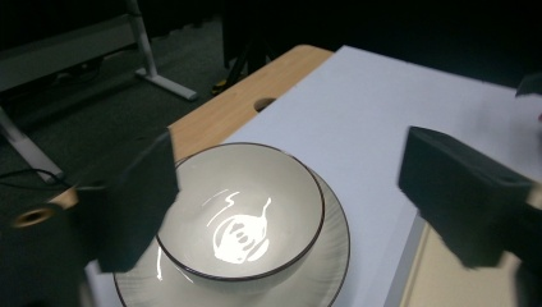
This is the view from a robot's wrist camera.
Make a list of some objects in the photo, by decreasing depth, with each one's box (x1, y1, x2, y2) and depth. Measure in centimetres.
- white bowl: [157, 143, 325, 293], 25.1 cm
- white plate: [115, 175, 350, 307], 20.0 cm

